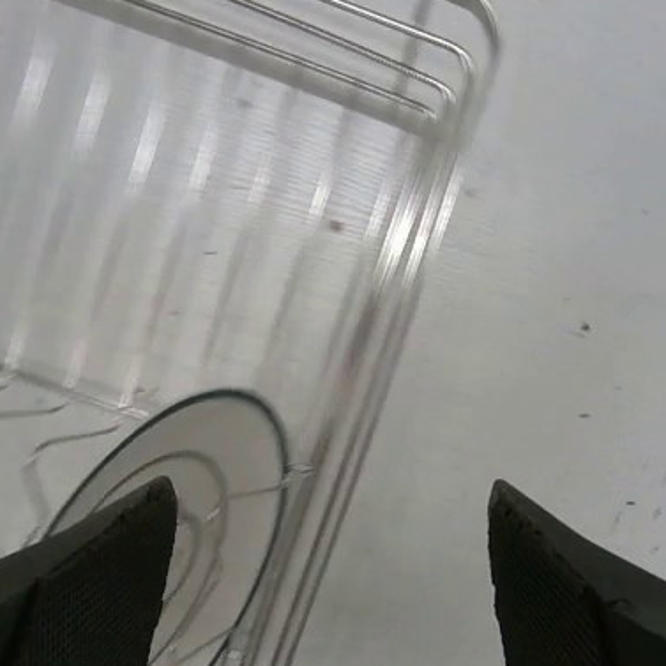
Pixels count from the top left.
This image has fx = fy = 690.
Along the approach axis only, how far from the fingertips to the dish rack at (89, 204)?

230 millimeters

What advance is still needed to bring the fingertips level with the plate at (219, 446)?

144 millimeters

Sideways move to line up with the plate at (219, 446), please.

left 70 millimeters

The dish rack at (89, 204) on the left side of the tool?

yes

